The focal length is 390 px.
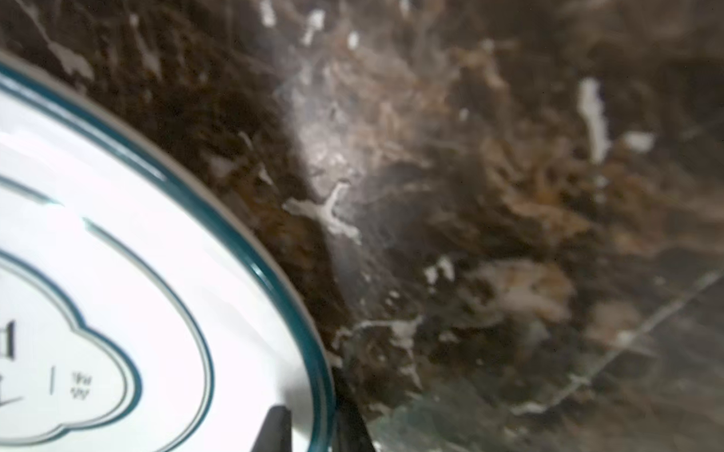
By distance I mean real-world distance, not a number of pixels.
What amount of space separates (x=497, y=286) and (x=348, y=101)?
1.49 inches

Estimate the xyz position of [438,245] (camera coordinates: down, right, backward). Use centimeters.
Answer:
(0.3, 1.2, -6.8)

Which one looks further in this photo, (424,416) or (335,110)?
(424,416)

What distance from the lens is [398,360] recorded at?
0.08m

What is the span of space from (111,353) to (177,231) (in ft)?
0.14

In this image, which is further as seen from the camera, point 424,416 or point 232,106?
point 424,416

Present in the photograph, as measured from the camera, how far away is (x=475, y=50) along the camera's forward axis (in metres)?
0.05

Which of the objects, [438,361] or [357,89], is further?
[438,361]

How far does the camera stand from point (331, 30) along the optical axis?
0.178 ft

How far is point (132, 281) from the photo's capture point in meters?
0.08

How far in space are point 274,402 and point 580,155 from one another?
7.8cm

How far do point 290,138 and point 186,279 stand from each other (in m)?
0.04

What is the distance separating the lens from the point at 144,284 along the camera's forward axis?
0.08 metres

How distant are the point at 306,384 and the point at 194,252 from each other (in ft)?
0.12

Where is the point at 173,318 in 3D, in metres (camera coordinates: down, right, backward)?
(0.019, -0.042, -0.081)

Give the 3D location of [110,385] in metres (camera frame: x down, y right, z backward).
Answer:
(0.039, -0.066, -0.095)

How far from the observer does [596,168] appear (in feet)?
0.18

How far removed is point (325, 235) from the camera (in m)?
0.07

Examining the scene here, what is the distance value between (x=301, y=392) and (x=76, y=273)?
5.6 cm

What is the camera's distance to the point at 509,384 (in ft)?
0.26

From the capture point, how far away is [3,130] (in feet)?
0.19
